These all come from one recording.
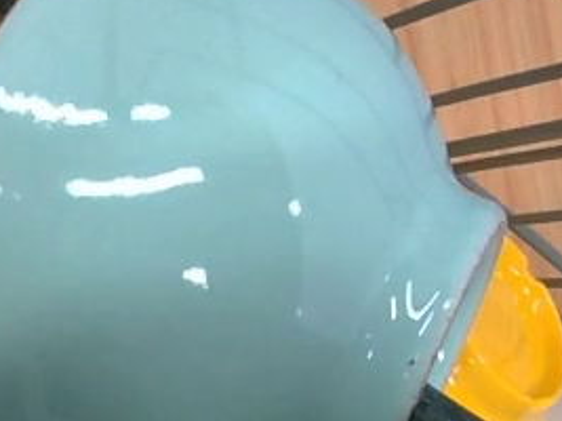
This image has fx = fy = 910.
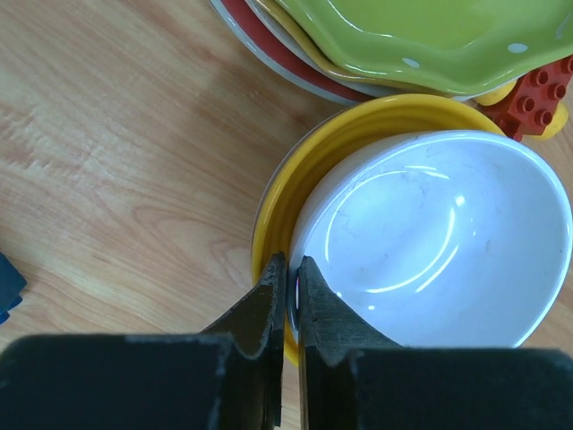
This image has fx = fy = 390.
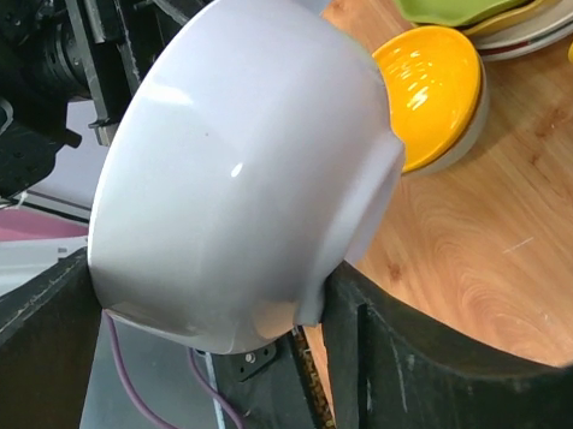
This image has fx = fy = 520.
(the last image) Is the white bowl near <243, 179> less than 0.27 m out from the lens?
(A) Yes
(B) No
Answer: (A) Yes
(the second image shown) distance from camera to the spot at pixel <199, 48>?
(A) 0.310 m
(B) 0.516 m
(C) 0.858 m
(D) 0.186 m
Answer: (D) 0.186 m
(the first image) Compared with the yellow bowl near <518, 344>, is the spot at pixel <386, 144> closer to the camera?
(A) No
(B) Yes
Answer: (B) Yes
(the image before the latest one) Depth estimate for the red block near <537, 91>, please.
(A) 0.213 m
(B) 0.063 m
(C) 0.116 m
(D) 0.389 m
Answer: (A) 0.213 m
